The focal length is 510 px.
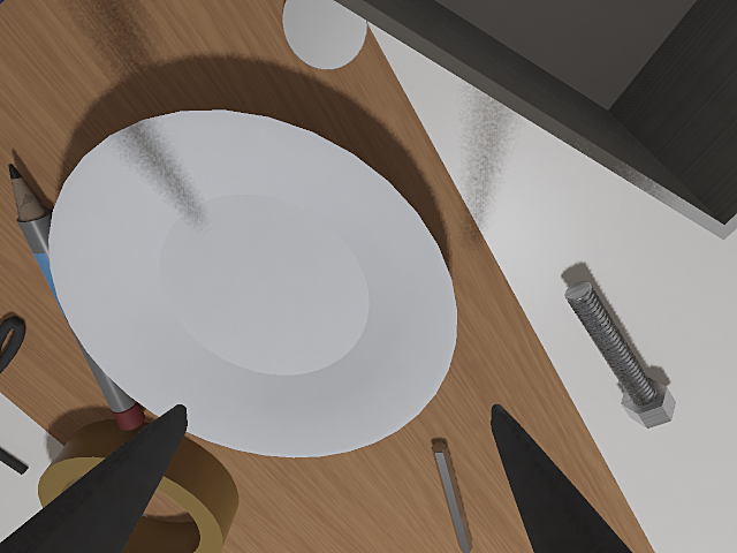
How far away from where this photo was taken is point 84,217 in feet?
0.591

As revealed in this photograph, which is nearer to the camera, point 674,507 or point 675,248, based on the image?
point 675,248

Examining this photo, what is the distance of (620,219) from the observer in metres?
0.172

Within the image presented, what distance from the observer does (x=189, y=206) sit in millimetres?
187

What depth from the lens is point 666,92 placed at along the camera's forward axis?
0.414ft

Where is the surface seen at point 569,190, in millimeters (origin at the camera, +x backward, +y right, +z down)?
(-170, 67, -28)

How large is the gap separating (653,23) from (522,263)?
82 millimetres

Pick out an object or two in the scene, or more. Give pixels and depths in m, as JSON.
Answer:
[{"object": "plate", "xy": [252, 282], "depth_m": 0.202}, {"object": "marker", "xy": [37, 239], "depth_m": 0.195}, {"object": "bolt", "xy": [639, 391], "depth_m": 0.194}, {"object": "coin", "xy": [323, 32], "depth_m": 0.152}]

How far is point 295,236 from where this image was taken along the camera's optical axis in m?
0.188

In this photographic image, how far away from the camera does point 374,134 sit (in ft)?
0.552

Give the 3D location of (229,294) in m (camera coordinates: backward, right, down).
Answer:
(-0.207, -0.056, 0.007)

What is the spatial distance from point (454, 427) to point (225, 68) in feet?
0.575

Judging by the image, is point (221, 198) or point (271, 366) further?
point (271, 366)

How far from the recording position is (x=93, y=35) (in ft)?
0.538

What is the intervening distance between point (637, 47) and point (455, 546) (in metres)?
0.256

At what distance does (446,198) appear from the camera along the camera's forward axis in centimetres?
17.7
